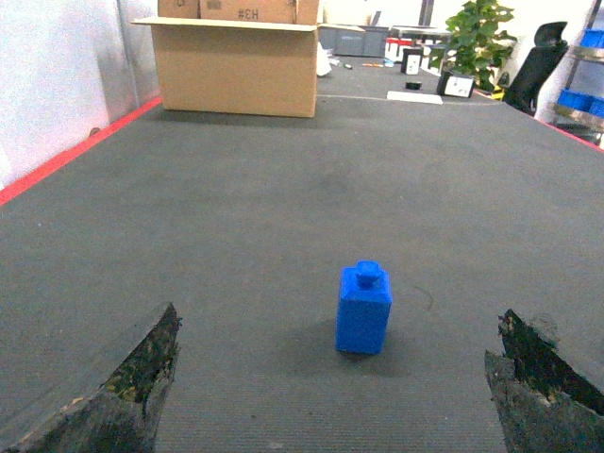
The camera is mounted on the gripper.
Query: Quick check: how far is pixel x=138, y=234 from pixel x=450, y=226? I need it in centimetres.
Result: About 47.5cm.
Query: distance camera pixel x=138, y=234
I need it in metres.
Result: Its depth is about 0.547m.
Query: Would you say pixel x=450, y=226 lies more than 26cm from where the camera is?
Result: yep
